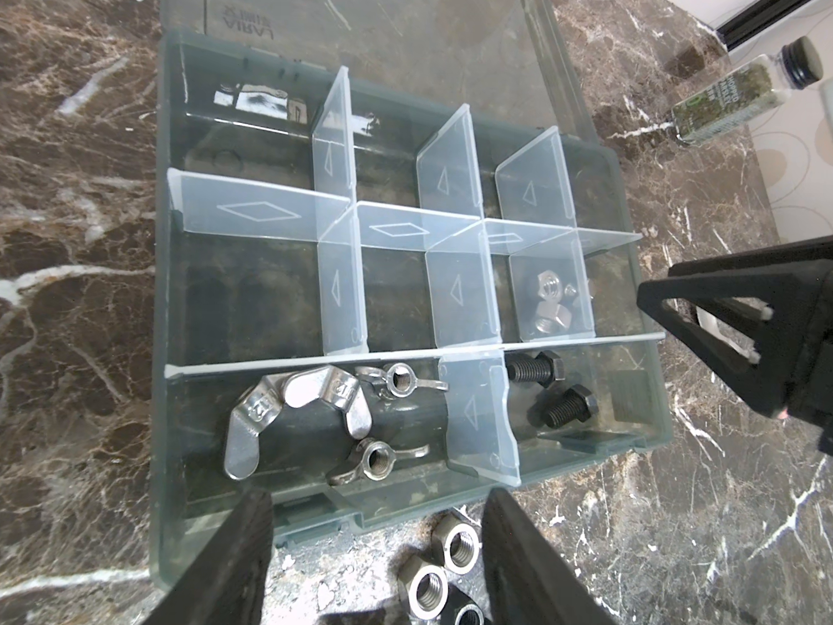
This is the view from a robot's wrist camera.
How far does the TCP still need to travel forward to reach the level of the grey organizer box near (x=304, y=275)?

13.0 cm or so.

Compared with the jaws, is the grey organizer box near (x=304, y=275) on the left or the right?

Hmm, left.

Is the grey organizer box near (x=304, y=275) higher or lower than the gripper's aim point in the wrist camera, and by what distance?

You need 0.5 cm up.

